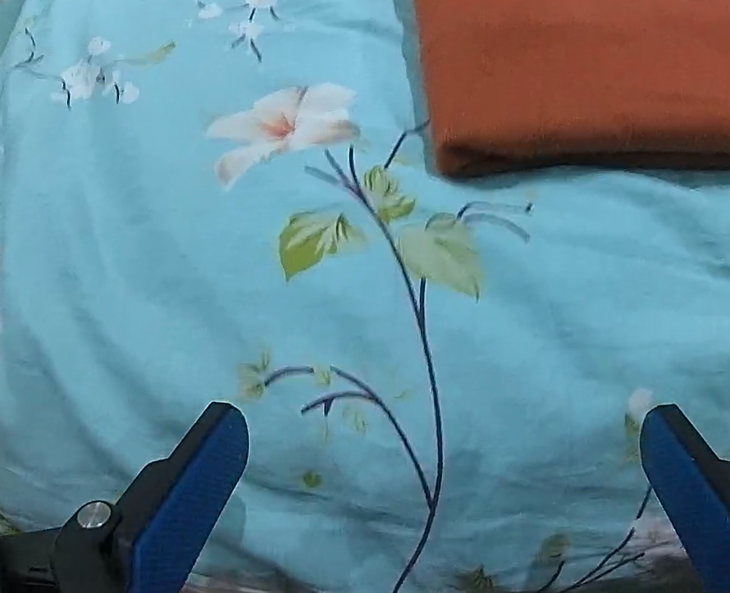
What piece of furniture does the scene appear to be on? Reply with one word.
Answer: Bed
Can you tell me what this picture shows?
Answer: A gripper with two blue-padded jaws is over a light-blue floral fabric, with a folded rust-orange cloth item lying at the upper right.
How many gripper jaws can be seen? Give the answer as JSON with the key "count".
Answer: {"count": 2}
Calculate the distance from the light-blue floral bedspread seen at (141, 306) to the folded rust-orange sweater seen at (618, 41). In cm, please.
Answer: 23 cm
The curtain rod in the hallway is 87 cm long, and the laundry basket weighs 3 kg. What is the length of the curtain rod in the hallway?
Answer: The curtain rod in the hallway is 87 cm long.
